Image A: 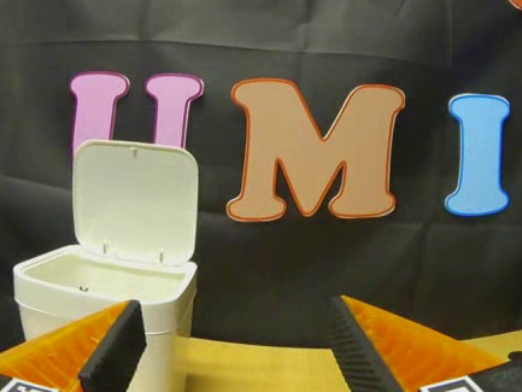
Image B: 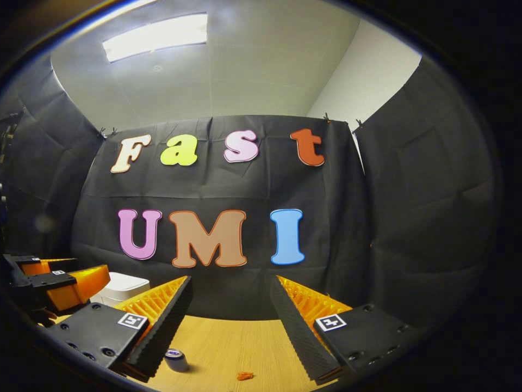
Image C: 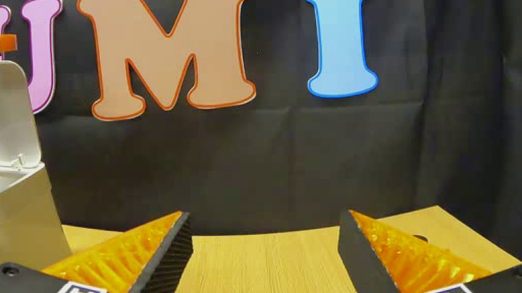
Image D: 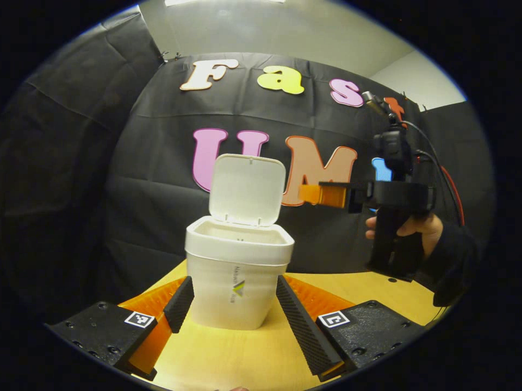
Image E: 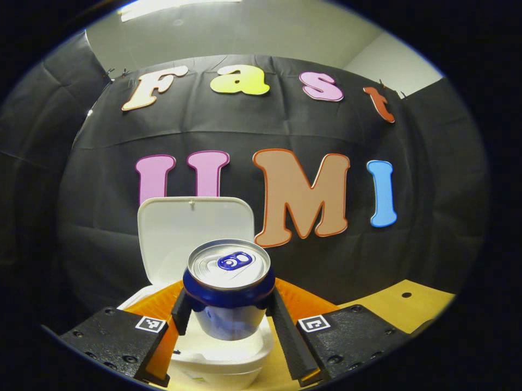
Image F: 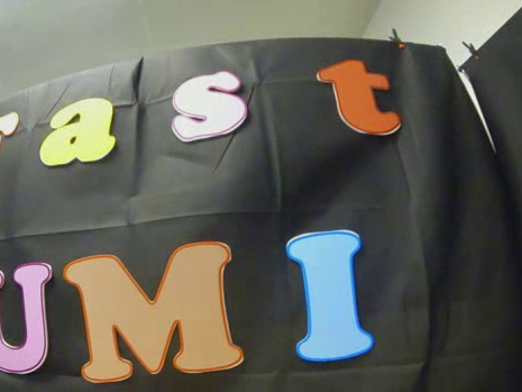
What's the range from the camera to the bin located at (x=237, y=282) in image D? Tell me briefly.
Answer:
27.2 centimeters from the camera.
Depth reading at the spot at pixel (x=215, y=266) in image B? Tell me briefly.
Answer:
72.8 centimeters.
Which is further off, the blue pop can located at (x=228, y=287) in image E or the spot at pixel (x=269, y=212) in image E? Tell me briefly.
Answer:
The spot at pixel (x=269, y=212) in image E is further away.
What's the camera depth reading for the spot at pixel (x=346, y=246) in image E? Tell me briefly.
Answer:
The camera is 51.8 centimeters from the spot at pixel (x=346, y=246) in image E.
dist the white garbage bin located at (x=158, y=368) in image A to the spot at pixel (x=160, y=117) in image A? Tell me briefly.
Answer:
About 52.0 centimeters apart.
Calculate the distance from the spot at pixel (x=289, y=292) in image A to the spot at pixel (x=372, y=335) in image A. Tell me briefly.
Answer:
Around 66.3 centimeters.
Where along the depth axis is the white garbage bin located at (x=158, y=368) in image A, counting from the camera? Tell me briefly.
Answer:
About 38.8 centimeters.
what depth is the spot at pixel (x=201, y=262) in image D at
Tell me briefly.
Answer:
Its depth is about 27.3 centimeters.
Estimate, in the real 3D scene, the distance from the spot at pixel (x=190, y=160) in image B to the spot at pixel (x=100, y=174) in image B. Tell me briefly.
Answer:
About 72.2 centimeters.
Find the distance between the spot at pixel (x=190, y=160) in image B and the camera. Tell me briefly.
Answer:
Estimated at 92.8 centimeters.
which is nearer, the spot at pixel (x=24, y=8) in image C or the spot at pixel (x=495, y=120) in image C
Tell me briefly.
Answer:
The spot at pixel (x=24, y=8) in image C, I think.
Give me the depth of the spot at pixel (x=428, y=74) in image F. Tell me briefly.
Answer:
It's roughly 96.2 centimeters from the lens.
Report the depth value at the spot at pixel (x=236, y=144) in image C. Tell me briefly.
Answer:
70.4 centimeters or so.
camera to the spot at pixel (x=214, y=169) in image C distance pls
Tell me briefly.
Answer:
About 71.6 centimeters from the camera.
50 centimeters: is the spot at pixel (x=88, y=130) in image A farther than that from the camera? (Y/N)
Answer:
Y.
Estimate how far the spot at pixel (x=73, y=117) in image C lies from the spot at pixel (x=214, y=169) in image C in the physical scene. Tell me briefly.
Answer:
Roughly 33.9 centimeters.
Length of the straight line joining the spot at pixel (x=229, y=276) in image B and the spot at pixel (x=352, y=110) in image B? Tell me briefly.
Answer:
They're about 175.6 centimeters apart.
